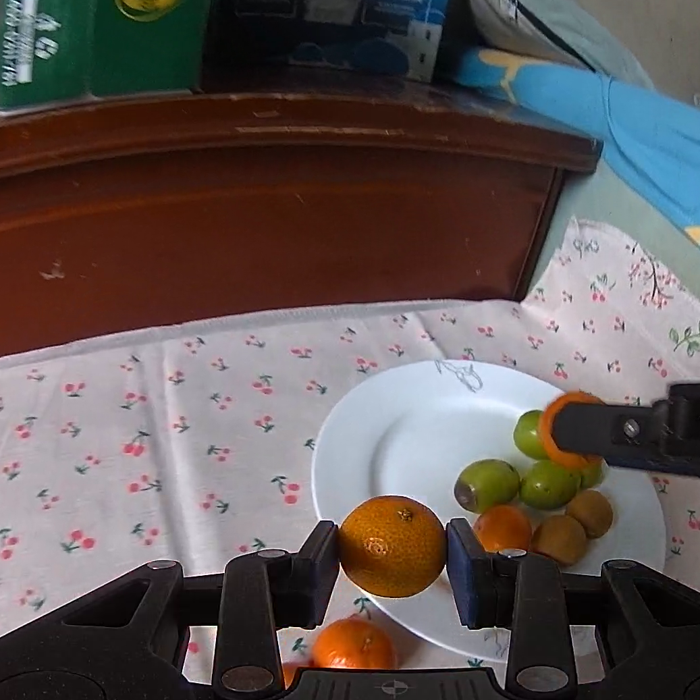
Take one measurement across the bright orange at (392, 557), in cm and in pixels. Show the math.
True size ≈ 3.0 cm
Edge pixels: (392, 495), (392, 597)
Size in the image = 597 − 495 = 102 px
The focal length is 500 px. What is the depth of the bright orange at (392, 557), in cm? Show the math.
Distance from the camera = focal length × true size ÷ size in the image = 500 × 3.0 ÷ 102 = 14.7 cm
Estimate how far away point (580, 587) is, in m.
0.09
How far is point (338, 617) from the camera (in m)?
0.21
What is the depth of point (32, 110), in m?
0.17
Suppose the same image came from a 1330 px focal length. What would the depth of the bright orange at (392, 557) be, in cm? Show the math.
Distance from the camera = focal length × true size ÷ size in the image = 1330 × 3.0 ÷ 102 = 39.1 cm
